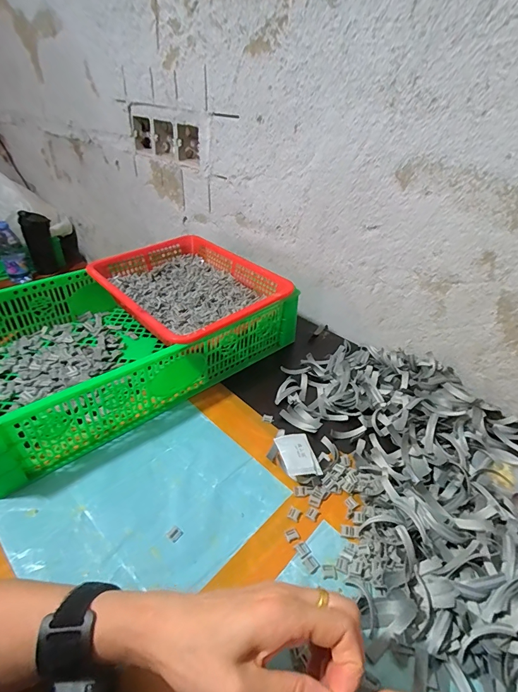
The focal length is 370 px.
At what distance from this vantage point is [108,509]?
1.266ft

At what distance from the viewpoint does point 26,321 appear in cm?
58.9

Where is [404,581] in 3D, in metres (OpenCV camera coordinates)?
(0.132, 0.213, 0.334)

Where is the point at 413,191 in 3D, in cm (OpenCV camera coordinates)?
(20.9, -20.8, 49.8)

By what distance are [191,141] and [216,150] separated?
133 mm

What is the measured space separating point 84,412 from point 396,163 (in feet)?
1.68

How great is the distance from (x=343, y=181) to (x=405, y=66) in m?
0.15

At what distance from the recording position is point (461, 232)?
0.48m

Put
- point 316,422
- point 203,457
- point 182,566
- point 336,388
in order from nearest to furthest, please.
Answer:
point 182,566 → point 203,457 → point 316,422 → point 336,388

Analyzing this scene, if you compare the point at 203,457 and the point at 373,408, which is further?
the point at 373,408

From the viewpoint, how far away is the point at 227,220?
30.54 inches

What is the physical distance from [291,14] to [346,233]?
308mm

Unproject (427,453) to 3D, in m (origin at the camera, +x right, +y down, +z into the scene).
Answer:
(0.211, 0.134, 0.459)

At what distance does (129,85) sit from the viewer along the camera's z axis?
81.9 cm

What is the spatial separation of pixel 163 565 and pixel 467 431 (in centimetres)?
39.0

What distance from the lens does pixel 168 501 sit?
396 mm

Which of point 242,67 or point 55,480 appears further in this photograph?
point 242,67

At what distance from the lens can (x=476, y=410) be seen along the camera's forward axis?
1.572 feet

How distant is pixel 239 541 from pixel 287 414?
179mm

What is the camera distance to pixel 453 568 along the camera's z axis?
13.08 inches

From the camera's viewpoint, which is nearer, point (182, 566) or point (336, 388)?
point (182, 566)

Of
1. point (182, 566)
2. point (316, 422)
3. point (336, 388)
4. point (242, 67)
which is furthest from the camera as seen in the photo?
point (242, 67)

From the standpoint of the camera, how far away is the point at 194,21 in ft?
2.07
